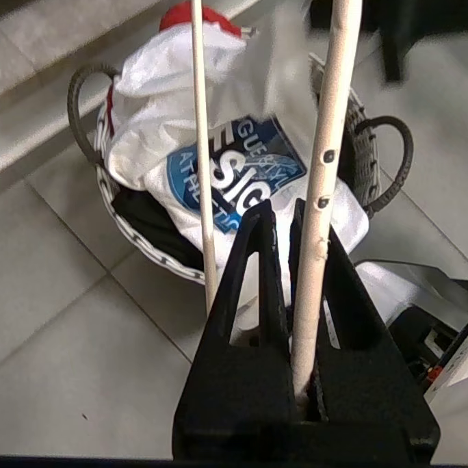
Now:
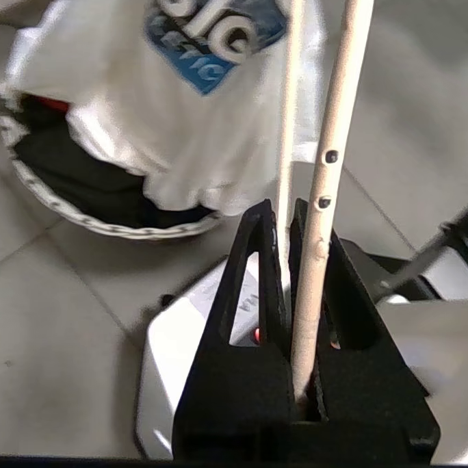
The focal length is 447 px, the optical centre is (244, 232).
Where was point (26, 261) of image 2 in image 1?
[92, 306]
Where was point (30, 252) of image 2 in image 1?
[96, 295]
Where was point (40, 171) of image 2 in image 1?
[144, 224]
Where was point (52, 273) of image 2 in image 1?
[120, 317]
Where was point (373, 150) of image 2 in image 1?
[423, 165]
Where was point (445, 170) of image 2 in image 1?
out of view
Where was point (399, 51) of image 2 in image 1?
[437, 63]
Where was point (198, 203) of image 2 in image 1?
hidden
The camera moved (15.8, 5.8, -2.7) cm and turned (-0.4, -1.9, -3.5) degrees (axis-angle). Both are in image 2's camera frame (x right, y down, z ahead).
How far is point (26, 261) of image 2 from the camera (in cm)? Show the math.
Match in image 1: (92, 306)
Lens distortion: small
With the camera's turn undone = (92, 306) rotated by (0.4, 1.9, 3.5) degrees = (104, 293)
Shift in x = 104 - 26 = 78 px
Pixels from centre = 104 - 244 = -140 px
Depth = (focal length × move right - pixels from centre × move ahead) / shift = (447 × 15.8 - (-140) × (-2.7)) / 78 = (7062.6 - 378) / 78 = 6684.6 / 78 = 85.7 cm
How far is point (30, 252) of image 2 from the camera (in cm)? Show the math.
Match in image 1: (96, 295)
Lens distortion: small
With the camera's turn undone = (96, 295) rotated by (0.4, 1.9, 3.5) degrees = (109, 283)
Shift in x = 109 - 30 = 79 px
Pixels from centre = 109 - 244 = -135 px
Depth = (focal length × move right - pixels from centre × move ahead) / shift = (447 × 15.8 - (-135) × (-2.7)) / 79 = (7062.6 - 364.5) / 79 = 6698.1 / 79 = 84.8 cm
